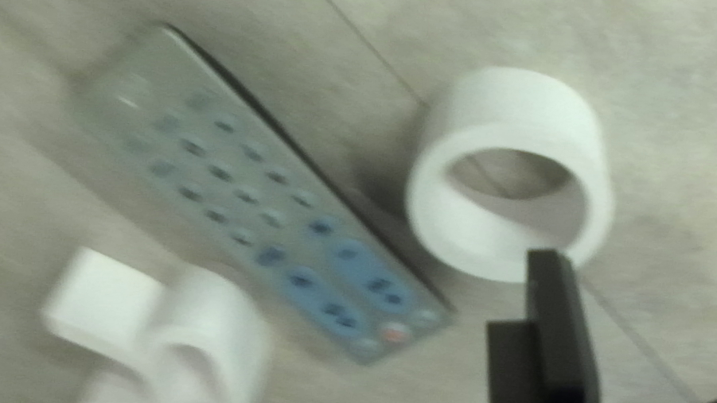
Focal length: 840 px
* **the surface at [60, 110] → the surface at [640, 374] length:** 25.2 cm.
* **the surface at [228, 211] z distance from camera:** 31.0 cm.
* **farther object (the surface at [135, 78] | the surface at [60, 110]):** The surface at [60, 110].
* **the surface at [640, 374] depth from viewpoint:** 35.7 cm.
* **far object the surface at [372, 320] vs the surface at [489, 67]:** The surface at [372, 320].
* **the surface at [274, 148] z distance from camera:** 29.2 cm.
* **est. distance the surface at [372, 320] to the surface at [135, 78]:** 12.3 cm.
